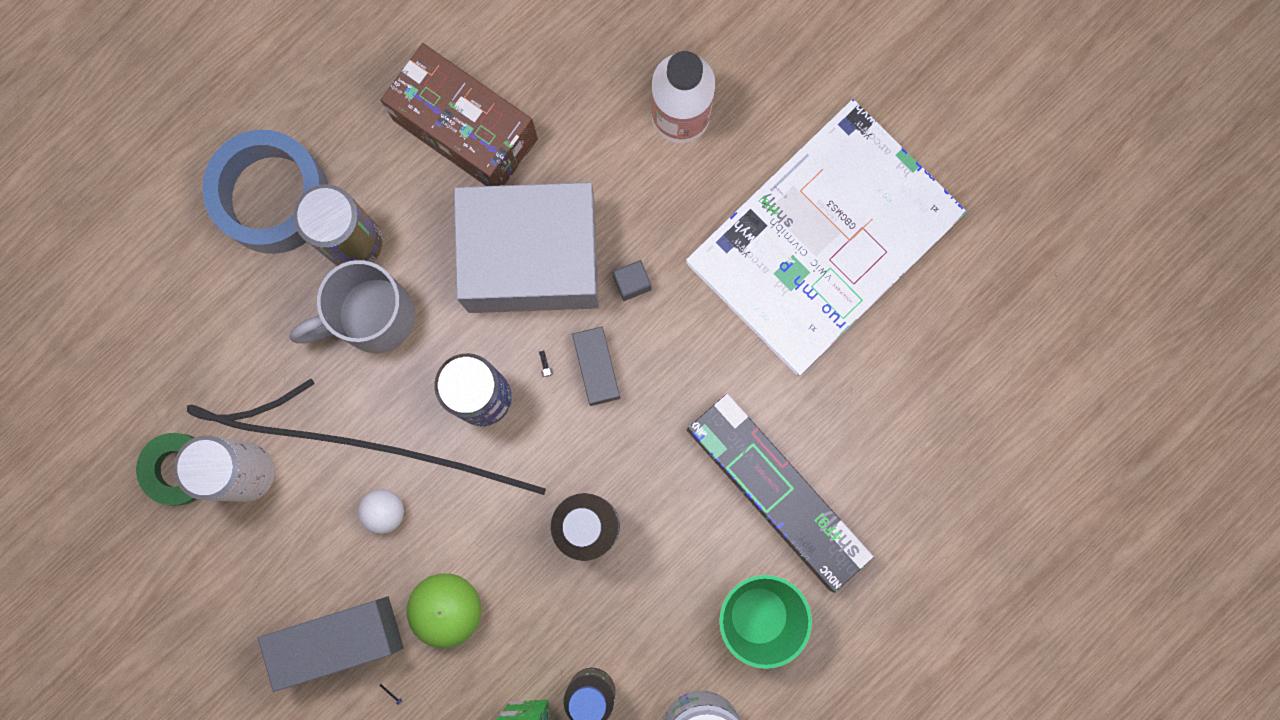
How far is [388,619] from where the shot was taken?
1.354 m

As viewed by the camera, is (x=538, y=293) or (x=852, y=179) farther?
(x=852, y=179)

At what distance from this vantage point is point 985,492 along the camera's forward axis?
139.9 centimetres

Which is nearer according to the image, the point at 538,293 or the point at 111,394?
the point at 538,293

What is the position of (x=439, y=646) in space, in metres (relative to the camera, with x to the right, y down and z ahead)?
(-0.173, 0.247, 1.345)

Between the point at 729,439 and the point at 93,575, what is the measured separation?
0.581 metres

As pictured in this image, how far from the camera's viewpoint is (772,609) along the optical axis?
138.5 centimetres

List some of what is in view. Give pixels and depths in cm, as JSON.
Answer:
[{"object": "box", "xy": [460, 117], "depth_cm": 135.7}, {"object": "cup", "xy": [765, 621], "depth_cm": 138.4}]

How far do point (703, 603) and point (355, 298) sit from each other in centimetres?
41.7

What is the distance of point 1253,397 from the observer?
1407 mm

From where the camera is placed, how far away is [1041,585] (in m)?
1.391

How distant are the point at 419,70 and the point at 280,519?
41.8 centimetres

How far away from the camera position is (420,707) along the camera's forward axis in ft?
4.532

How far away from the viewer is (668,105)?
1.325 metres

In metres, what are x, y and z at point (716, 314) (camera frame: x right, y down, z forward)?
(0.070, -0.041, 1.416)

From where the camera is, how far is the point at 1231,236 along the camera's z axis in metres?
1.422

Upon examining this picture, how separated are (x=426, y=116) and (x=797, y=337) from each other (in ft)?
1.251
